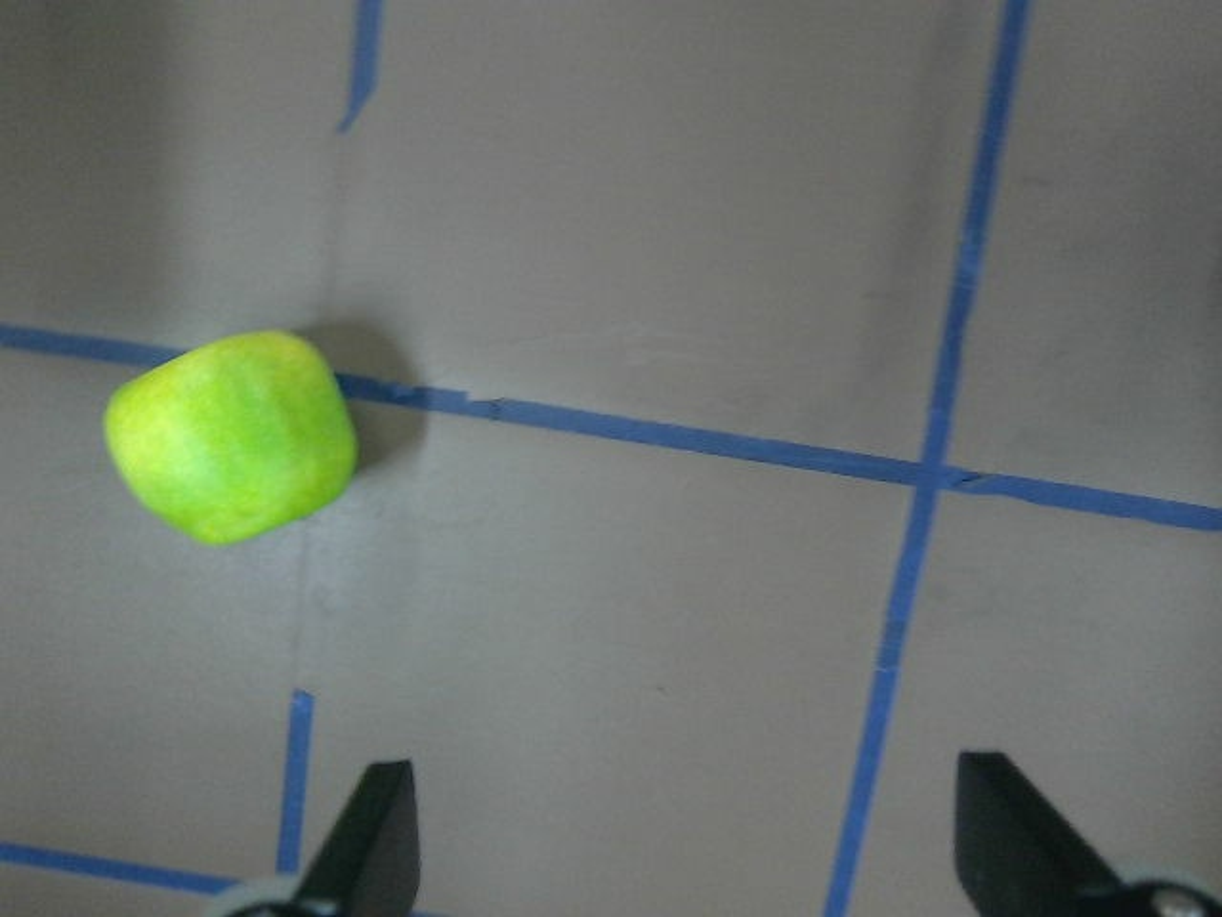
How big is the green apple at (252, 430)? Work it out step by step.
Actual span: about 7.8 cm
Edge pixels: (126, 482), (340, 395)
Span in the image = sqrt((340 - 126)^2 + (482 - 395)^2) = 231 px
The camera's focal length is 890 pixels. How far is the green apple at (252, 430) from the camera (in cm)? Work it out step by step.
Depth = focal length * actual span / span in the image = 890 * 7.8 / 231 = 30.1 cm
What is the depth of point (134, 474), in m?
0.306
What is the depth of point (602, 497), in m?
0.364
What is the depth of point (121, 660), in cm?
38.3
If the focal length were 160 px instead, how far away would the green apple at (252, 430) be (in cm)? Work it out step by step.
Depth = focal length * actual span / span in the image = 160 * 7.8 / 231 = 5.4 cm
